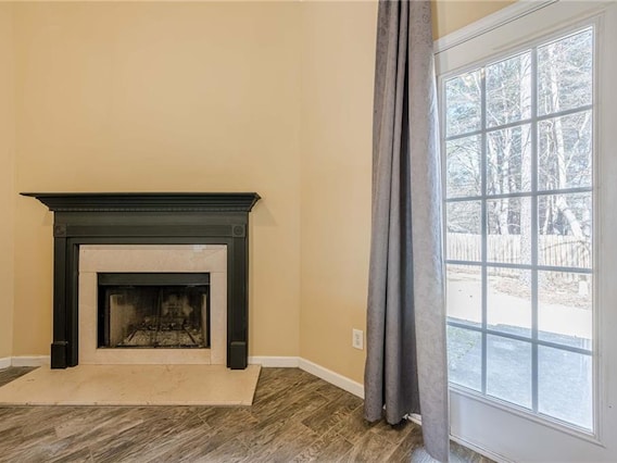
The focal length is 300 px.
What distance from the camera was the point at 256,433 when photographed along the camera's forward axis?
146cm

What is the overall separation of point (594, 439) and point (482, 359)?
402mm

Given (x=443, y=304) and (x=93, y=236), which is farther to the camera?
(x=93, y=236)

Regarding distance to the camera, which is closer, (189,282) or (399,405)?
(399,405)

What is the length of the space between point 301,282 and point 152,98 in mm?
1787

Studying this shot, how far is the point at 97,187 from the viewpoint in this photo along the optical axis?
7.06 feet

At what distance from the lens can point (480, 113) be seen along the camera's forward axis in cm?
142

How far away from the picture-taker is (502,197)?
4.44 ft

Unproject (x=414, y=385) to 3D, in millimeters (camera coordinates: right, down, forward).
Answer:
(536, 788, 1553)

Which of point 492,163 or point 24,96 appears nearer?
point 492,163

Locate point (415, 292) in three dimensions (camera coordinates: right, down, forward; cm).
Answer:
(48, 28, 139)

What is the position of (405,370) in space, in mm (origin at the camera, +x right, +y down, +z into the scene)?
(494, 714, 1559)

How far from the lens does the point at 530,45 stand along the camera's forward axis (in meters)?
1.27

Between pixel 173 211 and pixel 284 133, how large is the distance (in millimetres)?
996

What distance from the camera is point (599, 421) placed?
1123 mm

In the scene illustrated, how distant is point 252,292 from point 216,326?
35 centimetres

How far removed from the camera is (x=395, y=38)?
1.49 meters

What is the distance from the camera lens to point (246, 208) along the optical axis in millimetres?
2103

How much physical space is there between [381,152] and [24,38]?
2772 millimetres

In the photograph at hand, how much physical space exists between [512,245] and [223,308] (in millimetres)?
1780

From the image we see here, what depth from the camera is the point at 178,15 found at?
2195mm
